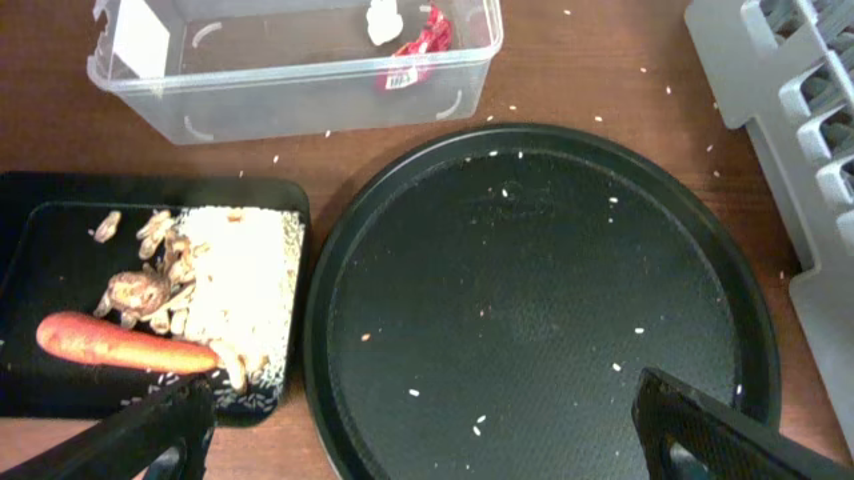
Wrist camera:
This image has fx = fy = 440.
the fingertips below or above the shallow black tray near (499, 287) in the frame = below
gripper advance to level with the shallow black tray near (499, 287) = 23.7 cm
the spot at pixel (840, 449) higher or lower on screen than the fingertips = lower
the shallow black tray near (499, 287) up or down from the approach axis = down
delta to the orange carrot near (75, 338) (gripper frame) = 25.6 cm to the left; 12.8 cm down; 17.7 cm forward
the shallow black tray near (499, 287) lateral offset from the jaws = 6.0 cm to the right
